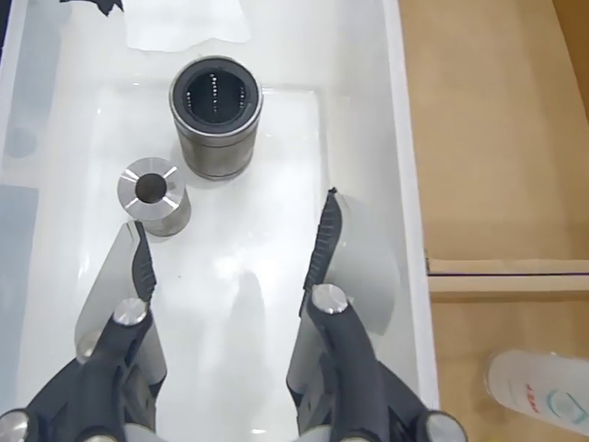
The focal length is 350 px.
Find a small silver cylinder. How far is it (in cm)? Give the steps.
Position in the image: (153, 194)
Opposite edges: (122, 207), (185, 188)
Apparent size = √((185 - 122)² + (207 - 188)²) = 66 px
Physical size ≈ 3.6 cm
Depth = focal length × physical size / apparent size = 350 × 3.6 / 66 = 19.1 cm
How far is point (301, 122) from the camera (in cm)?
26.5
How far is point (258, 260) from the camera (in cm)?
24.2
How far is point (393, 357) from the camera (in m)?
0.155
